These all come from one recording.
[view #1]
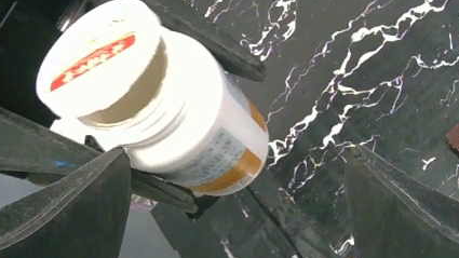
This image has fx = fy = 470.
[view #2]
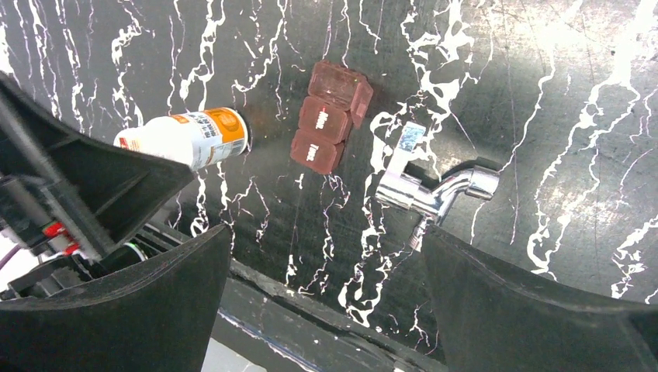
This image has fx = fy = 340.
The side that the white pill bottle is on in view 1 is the left.
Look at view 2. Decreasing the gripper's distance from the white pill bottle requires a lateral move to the left.
